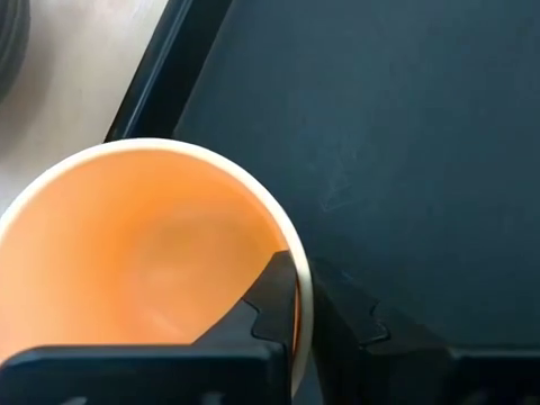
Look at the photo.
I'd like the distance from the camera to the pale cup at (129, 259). Approximately 13.8 centimetres
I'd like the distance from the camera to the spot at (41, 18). Approximately 20.1 centimetres
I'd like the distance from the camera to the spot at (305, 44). Approximately 21.0 centimetres
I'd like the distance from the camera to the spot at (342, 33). Approximately 21.2 centimetres
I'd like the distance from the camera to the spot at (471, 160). Approximately 21.2 centimetres
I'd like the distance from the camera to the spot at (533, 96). Approximately 21.8 centimetres
